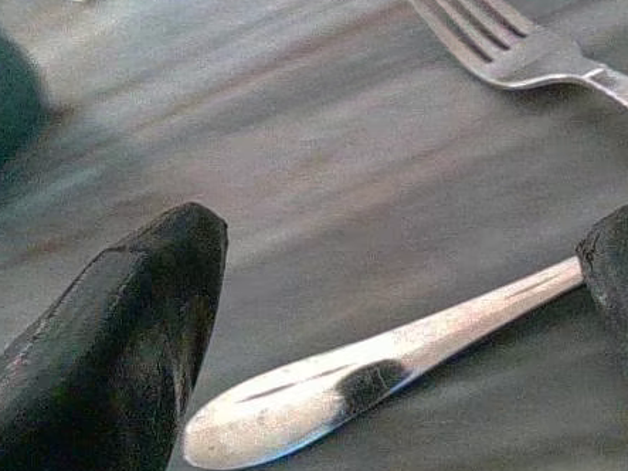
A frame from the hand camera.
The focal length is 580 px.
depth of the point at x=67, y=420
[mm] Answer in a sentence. The distance from the camera to the point at x=67, y=420 is 59 mm.
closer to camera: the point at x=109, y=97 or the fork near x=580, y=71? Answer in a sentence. Weighing the point at x=109, y=97 against the fork near x=580, y=71 for camera distance, the nearer is the fork near x=580, y=71.
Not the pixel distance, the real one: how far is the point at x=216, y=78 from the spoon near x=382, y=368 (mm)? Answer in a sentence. distance from the point at x=216, y=78 to the spoon near x=382, y=368 is roughly 133 mm
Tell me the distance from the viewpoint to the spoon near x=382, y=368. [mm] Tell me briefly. The camera depth at the spoon near x=382, y=368 is 110 mm.
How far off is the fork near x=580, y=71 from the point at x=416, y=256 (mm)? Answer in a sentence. A string stretched from the point at x=416, y=256 to the fork near x=580, y=71 would measure 59 mm.
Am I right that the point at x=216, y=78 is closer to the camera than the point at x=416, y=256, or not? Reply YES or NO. NO
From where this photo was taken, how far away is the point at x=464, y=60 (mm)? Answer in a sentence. The camera sees the point at x=464, y=60 at a depth of 148 mm.
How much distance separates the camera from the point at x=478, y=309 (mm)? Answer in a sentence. The point at x=478, y=309 lies at roughly 106 mm from the camera.
